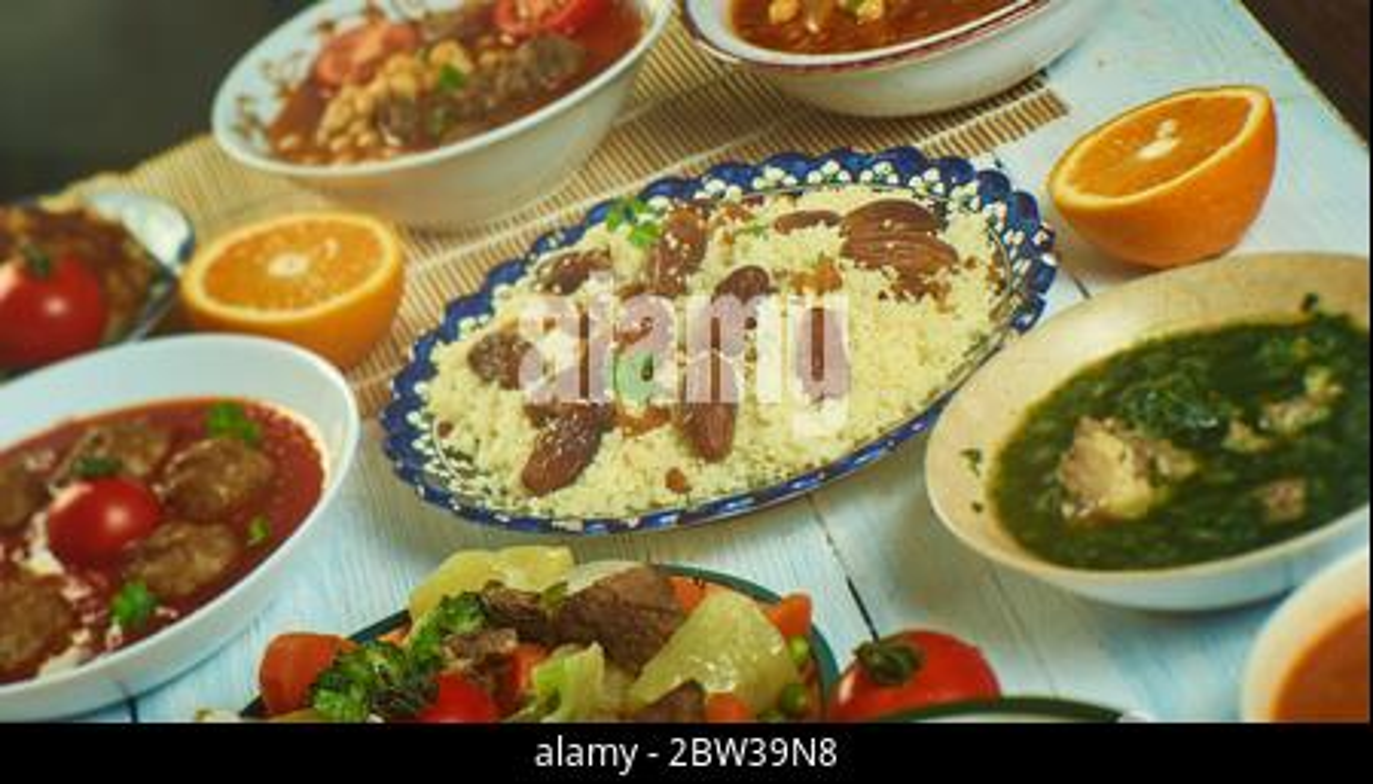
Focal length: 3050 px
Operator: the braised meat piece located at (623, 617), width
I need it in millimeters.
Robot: 38 millimeters
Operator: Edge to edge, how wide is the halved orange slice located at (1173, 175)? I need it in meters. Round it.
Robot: 0.07 meters
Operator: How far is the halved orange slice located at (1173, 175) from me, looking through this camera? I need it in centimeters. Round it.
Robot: 96 centimeters
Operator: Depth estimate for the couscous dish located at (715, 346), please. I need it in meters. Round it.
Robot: 1.03 meters
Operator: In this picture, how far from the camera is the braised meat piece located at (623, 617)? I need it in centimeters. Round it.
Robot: 93 centimeters
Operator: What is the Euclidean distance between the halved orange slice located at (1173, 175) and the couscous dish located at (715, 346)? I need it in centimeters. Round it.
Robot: 17 centimeters
